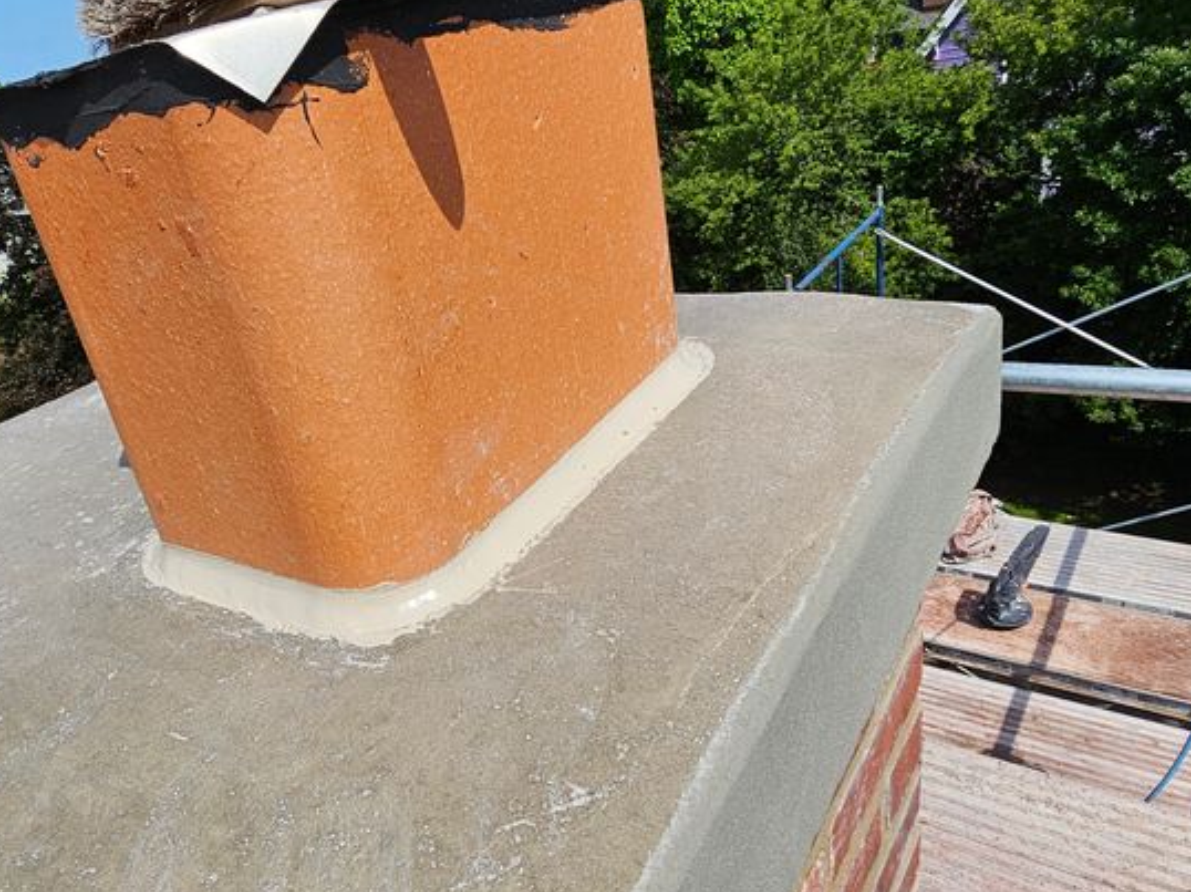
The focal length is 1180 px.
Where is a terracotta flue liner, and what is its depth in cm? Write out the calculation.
Location: (364, 266)
Edge pixels: (105, 379), (649, 133)
Size in pixels = √((649 - 105)² + (379 - 133)²) = 597 px
Real size ≈ 35.1 cm
Depth = focal length × real size / size in pixels = 1180 × 35.1 / 597 = 69.4 cm
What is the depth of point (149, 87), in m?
0.613
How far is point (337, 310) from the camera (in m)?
0.640
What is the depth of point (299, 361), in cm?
64.7
